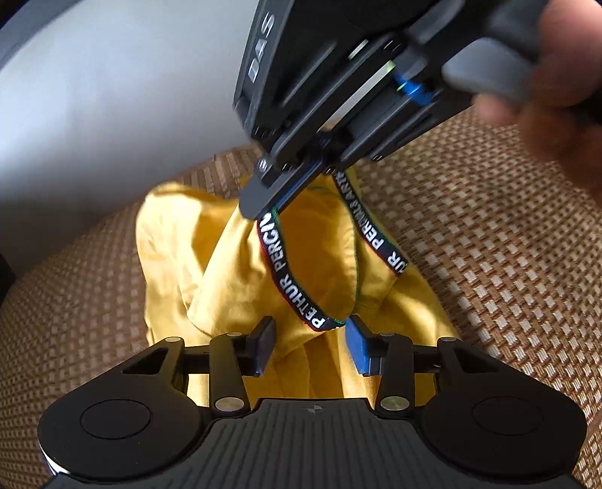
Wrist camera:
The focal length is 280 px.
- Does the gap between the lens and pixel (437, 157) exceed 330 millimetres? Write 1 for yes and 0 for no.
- 0
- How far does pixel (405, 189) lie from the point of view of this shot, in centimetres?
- Approximately 23.1 centimetres
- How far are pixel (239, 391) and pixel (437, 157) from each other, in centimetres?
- Approximately 26.9 centimetres
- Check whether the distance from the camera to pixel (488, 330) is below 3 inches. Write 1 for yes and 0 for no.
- 0
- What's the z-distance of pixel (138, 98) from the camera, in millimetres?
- Approximately 300 millimetres
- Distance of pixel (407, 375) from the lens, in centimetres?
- Approximately 7.4 centimetres
